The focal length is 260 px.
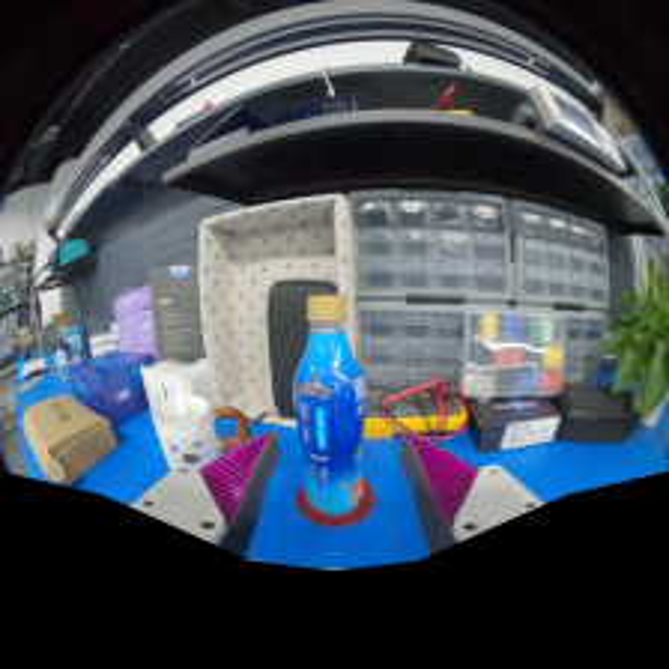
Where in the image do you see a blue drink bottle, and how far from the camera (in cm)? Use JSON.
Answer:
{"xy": [330, 401], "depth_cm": 19.0}

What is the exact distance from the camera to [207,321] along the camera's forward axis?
0.409 m

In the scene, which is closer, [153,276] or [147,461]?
[147,461]

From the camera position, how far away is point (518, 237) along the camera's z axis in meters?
0.336

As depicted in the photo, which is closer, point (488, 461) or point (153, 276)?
point (488, 461)

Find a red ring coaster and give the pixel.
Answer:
(335, 521)

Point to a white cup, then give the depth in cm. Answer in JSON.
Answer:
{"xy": [186, 428], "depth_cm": 23.8}

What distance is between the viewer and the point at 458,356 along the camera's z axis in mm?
410

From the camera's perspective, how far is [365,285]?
42.2cm

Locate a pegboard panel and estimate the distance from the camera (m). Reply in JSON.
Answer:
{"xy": [171, 243], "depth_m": 0.734}

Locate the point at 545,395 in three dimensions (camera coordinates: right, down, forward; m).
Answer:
(0.347, 0.104, 0.317)

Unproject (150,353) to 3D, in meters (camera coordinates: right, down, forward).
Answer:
(-0.425, 0.048, 0.485)

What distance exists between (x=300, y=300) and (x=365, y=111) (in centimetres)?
28.1

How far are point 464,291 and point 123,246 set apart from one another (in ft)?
4.246

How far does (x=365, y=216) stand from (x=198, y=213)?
1.944 ft

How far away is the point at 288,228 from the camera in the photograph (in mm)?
420

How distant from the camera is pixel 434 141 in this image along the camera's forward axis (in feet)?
0.899

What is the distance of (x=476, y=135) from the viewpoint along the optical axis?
226 mm

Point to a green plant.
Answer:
(637, 335)

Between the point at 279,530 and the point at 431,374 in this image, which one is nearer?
the point at 279,530

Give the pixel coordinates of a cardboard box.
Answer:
(67,437)

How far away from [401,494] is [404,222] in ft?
1.278

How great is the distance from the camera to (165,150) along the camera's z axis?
48.6cm
